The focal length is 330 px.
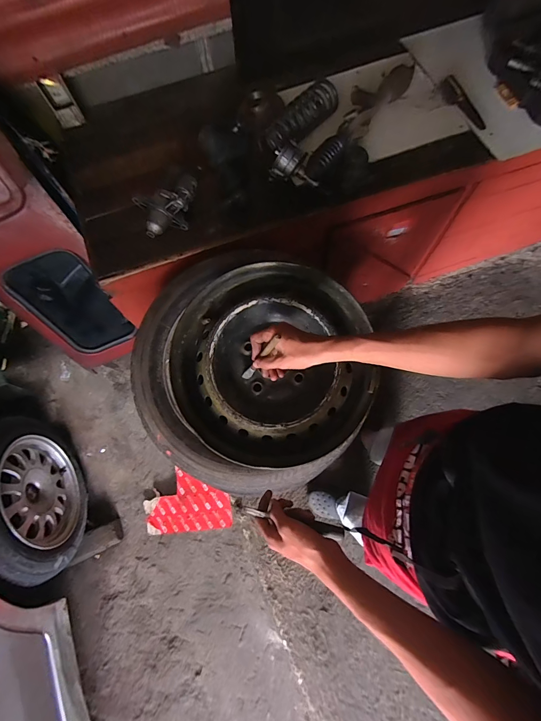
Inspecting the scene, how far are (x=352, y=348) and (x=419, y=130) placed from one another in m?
0.813

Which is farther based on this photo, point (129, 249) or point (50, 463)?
point (50, 463)

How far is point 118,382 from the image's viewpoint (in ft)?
5.018

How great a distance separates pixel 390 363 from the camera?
46.8cm

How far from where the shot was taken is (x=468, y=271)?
1475mm

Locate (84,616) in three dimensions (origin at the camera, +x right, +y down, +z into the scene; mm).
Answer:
(-723, 995, 1279)

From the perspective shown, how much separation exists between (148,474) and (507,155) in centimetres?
165.1

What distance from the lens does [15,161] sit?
0.826m

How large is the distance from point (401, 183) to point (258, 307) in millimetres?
556

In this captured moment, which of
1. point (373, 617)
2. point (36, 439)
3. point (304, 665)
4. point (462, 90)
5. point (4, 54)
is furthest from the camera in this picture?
point (36, 439)

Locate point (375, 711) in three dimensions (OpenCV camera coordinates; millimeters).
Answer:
(338, 1126, 1056)

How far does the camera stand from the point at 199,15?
2.874ft

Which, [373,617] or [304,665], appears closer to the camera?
[373,617]

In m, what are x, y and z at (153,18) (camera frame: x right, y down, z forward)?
(-0.303, -0.885, 0.852)

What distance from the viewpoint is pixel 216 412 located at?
0.616 m

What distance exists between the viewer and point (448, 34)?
101.0cm

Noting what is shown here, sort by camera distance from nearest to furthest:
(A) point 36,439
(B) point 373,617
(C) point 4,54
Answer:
(B) point 373,617
(C) point 4,54
(A) point 36,439

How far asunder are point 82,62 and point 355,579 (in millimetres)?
1318

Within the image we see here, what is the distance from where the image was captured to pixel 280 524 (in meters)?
0.448

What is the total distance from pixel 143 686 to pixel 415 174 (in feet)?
6.287

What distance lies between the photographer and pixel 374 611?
14.93 inches

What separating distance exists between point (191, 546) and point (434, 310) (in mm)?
1442

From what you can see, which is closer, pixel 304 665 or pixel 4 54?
pixel 4 54
